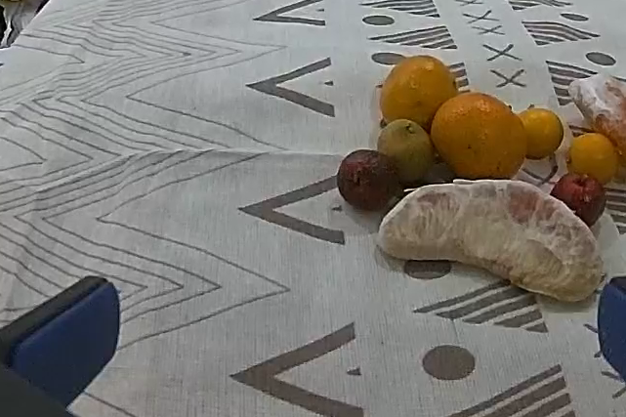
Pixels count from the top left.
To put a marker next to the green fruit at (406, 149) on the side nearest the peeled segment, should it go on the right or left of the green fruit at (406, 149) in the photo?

right

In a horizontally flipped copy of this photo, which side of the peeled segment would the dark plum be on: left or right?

right

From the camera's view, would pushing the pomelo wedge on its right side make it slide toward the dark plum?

yes

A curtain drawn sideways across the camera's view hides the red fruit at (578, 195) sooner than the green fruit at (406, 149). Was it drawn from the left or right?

right

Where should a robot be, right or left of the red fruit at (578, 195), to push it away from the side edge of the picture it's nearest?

right

